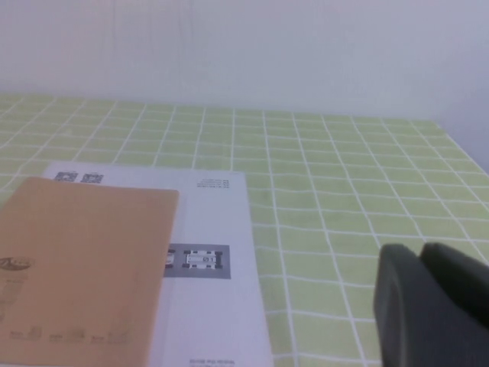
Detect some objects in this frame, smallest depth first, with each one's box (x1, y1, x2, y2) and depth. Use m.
1. white paper sheet: [44, 162, 273, 367], 0.319 m
2. brown cardboard sheet: [0, 177, 178, 367], 0.340 m

